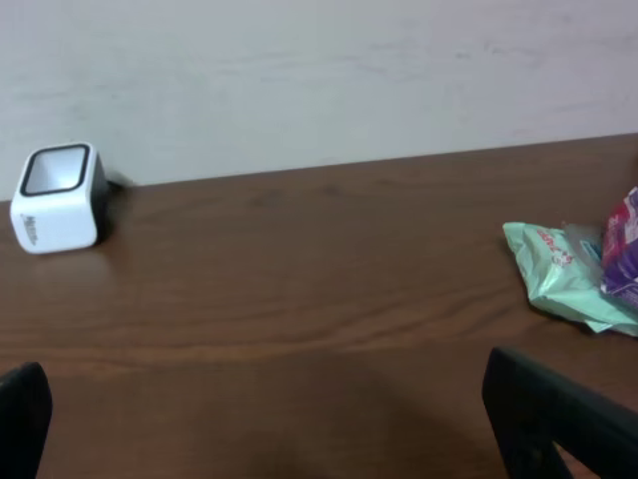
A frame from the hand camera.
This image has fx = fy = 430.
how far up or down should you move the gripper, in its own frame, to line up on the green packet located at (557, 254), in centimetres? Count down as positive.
8.1
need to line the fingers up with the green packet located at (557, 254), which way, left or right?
right
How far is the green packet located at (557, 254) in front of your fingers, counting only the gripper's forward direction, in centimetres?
23.1
